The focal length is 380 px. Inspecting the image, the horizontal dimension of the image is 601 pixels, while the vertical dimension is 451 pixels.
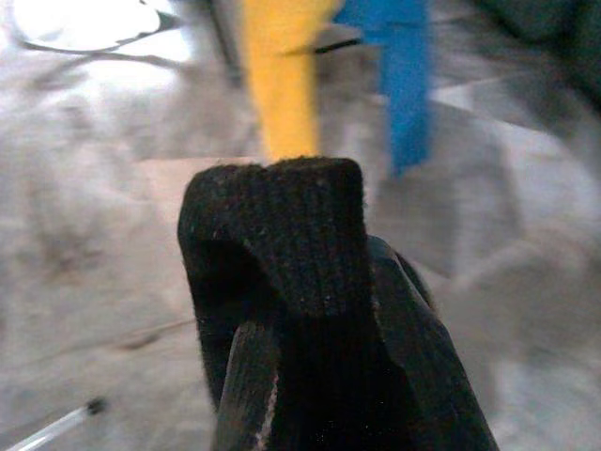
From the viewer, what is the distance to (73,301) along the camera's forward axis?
83.8 cm

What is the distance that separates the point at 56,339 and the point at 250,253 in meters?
0.94

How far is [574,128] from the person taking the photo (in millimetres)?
870

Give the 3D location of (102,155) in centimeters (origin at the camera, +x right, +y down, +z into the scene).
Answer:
(-55.2, -18.9, 104.4)

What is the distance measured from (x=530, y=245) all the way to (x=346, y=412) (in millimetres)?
856

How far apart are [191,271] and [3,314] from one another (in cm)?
102.0

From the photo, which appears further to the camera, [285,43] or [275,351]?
[285,43]

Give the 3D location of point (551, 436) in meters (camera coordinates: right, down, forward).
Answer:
(0.381, 0.325, 0.578)

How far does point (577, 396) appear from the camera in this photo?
23.71 inches

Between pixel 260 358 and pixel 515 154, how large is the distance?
955 millimetres

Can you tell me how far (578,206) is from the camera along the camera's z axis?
2.619ft

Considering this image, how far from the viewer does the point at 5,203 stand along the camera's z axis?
100.1 cm

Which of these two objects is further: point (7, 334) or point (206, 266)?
point (7, 334)

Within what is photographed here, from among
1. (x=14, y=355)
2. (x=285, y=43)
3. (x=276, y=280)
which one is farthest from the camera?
(x=14, y=355)

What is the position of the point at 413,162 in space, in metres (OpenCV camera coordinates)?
(0.222, -0.125, 0.764)

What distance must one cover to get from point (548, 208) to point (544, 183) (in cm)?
5.8

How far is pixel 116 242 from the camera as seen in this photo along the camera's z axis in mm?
887

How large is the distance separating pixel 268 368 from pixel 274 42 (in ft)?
1.75

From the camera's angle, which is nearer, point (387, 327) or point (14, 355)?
point (387, 327)

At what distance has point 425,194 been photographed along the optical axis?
84.7cm

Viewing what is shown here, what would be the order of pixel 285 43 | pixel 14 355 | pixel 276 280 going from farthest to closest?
pixel 14 355 → pixel 285 43 → pixel 276 280

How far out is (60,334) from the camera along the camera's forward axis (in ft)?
2.66

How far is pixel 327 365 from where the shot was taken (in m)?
0.06
